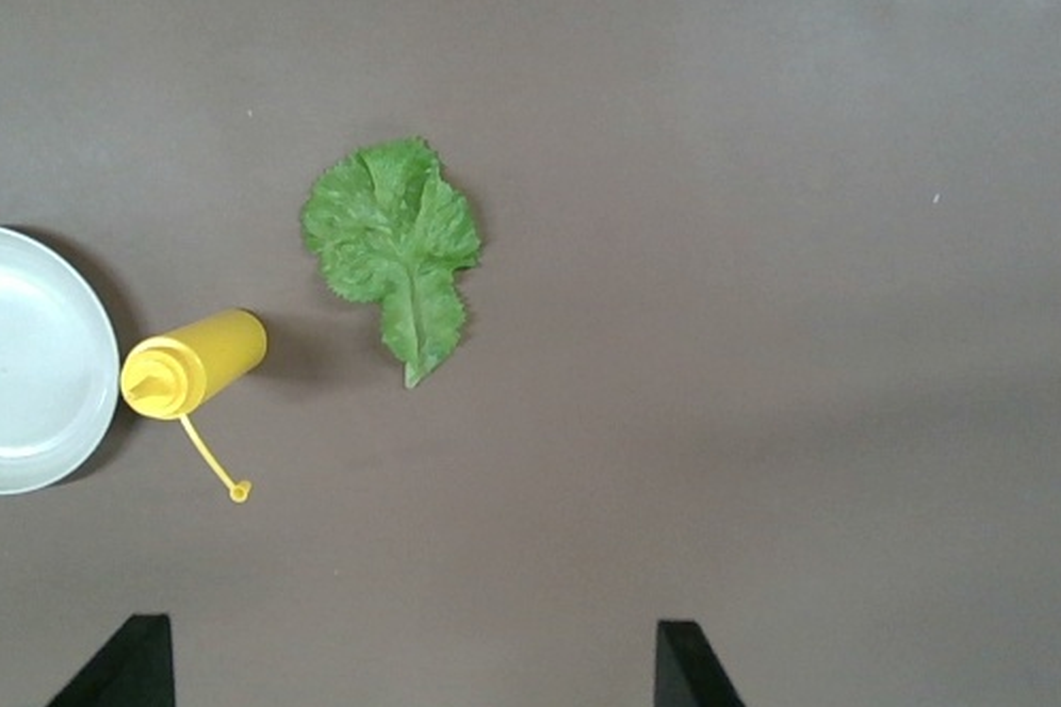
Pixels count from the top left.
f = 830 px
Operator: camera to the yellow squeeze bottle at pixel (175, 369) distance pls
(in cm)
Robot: It's about 46.5 centimetres away.
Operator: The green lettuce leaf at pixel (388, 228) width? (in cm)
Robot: Around 10.9 centimetres, I'd say.
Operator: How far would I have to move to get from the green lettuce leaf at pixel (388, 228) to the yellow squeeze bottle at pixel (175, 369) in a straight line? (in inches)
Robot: approx 7.2 inches
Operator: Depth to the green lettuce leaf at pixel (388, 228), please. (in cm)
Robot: Close to 57.9 centimetres.
